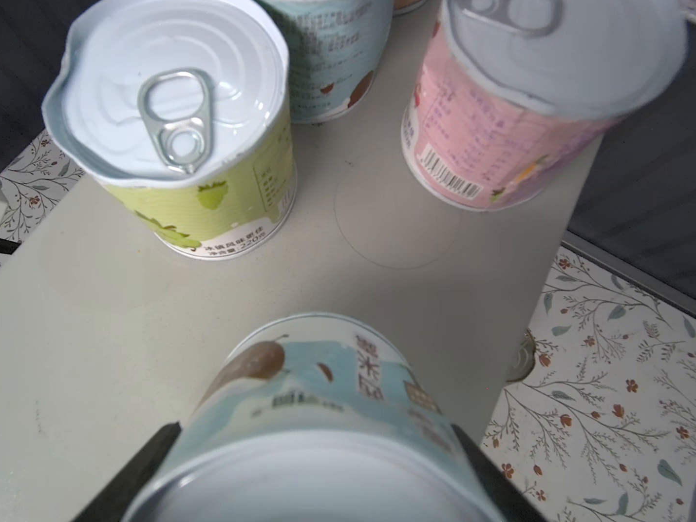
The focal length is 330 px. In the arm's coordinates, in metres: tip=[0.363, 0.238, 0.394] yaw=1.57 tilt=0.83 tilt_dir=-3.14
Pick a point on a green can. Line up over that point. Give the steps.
Green can: pixel (185, 124)
Going straight down, the gripper lands at: (309, 431)
Gap right in the picture ~ -0.035 m
Gap up in the picture ~ 0.081 m
Picture right, in the arm's axes = (cos(yaw), sin(yaw)) = (cos(1.57), sin(1.57)) = (0.001, 1.000)
Picture up, in the arm's axes = (-sin(yaw), cos(yaw)) = (-1.000, 0.001)
Move = gap right * picture right + gap up * picture up = -0.035 * (0.001, 1.000) + 0.081 * (-1.000, 0.001) = (-0.081, -0.035) m
Goal = tip + move = (0.363, 0.238) + (-0.081, -0.035) = (0.282, 0.203) m
Length of the move = sqrt((-0.081)**2 + (-0.035)**2) = 0.088 m
Already lined up (within 0.02 m)? 0.088 >= 0.02, so no
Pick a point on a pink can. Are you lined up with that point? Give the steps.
Pink can: pixel (518, 99)
Going straight down, the gripper lands at: (309, 431)
Gap right in the picture ~ 0.063 m
Gap up in the picture ~ 0.089 m
Picture right, in the arm's axes = (cos(yaw), sin(yaw)) = (cos(1.57), sin(1.57)) = (0.001, 1.000)
Picture up, in the arm's axes = (-sin(yaw), cos(yaw)) = (-1.000, 0.001)
Move = gap right * picture right + gap up * picture up = 0.063 * (0.001, 1.000) + 0.089 * (-1.000, 0.001) = (-0.089, 0.063) m
Goal = tip + move = (0.363, 0.238) + (-0.089, 0.063) = (0.274, 0.301) m
Length of the move = sqrt((-0.089)**2 + 0.063**2) = 0.109 m
Lined up (within 0.02 m)? 0.109 >= 0.02, so no
